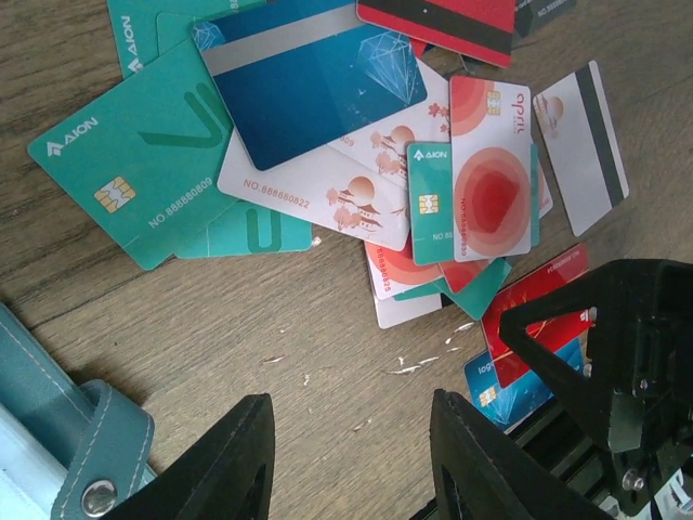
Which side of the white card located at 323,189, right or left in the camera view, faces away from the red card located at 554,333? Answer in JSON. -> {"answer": "left"}
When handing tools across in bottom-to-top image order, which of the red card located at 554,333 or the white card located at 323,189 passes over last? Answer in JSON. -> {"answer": "the white card"}
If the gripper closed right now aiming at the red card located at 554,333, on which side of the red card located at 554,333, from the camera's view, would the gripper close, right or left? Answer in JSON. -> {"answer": "left"}
